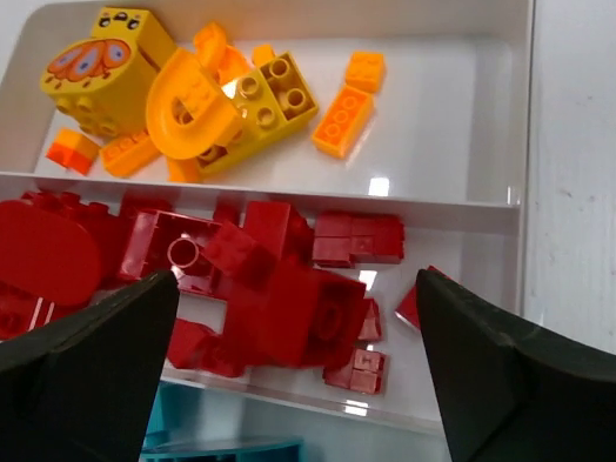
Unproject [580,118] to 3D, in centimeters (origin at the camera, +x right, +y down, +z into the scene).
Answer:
(12.3, -5.1, 20.4)

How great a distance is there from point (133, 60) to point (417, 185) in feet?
0.478

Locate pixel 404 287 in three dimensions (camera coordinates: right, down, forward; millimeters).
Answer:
(41, 24, 192)

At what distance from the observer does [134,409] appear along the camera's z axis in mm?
117

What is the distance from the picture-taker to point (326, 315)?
16.9cm

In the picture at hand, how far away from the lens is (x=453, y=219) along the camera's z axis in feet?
0.599

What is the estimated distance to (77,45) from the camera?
9.56 inches

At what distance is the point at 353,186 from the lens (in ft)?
0.702

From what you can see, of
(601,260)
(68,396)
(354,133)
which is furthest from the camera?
(354,133)

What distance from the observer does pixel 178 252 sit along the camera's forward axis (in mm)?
195

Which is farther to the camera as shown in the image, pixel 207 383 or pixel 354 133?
pixel 354 133

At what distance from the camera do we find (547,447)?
0.068m

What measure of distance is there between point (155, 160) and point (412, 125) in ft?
0.440

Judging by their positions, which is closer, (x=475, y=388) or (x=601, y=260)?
(x=475, y=388)

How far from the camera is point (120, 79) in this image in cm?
21.5

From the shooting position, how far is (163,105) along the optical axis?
8.41 inches

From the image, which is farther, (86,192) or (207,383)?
(86,192)

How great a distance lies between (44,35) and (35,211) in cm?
12.7

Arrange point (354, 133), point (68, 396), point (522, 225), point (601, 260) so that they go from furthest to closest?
point (354, 133) > point (601, 260) > point (522, 225) > point (68, 396)

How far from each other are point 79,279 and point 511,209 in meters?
0.175

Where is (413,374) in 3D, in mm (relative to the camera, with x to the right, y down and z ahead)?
(42, 57, 182)

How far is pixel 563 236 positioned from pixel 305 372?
0.122 m

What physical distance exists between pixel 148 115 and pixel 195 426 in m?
0.142
